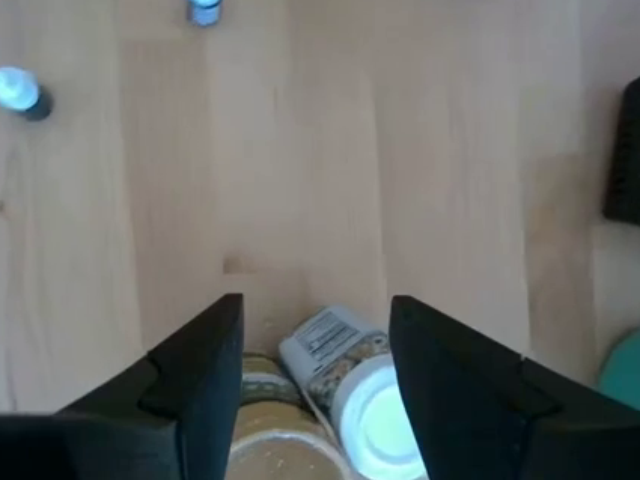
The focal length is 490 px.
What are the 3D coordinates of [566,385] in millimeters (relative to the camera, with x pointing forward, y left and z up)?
(69, -33, -20)

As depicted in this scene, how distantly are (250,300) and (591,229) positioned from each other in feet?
0.730

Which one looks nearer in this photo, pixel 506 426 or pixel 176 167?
pixel 506 426

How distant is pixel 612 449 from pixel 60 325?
0.260 m

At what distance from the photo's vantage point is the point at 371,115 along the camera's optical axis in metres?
0.287

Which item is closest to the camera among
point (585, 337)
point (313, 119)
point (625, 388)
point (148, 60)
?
point (148, 60)

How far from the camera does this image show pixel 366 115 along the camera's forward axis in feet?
0.940

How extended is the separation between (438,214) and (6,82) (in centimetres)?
23.6

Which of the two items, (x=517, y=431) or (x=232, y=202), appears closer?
(x=517, y=431)

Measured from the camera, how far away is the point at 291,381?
0.755ft

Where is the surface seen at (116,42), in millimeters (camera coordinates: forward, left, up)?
(249, 108, 105)

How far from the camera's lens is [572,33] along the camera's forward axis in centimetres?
31.9

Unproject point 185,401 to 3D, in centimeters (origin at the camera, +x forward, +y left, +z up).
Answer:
(6.1, 1.7, -2.0)

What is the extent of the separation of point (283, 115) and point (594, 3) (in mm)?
215

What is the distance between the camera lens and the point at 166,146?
0.847 ft

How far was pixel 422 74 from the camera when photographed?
0.966ft

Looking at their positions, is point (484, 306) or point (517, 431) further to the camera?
point (484, 306)

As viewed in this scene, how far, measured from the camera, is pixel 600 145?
32.7 cm

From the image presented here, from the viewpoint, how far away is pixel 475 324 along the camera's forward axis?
0.310 m

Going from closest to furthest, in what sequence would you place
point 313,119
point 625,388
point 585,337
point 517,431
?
1. point 517,431
2. point 313,119
3. point 625,388
4. point 585,337

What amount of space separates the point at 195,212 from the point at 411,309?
0.189 m

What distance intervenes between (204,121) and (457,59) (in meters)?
0.156

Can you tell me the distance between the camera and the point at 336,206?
0.932 ft
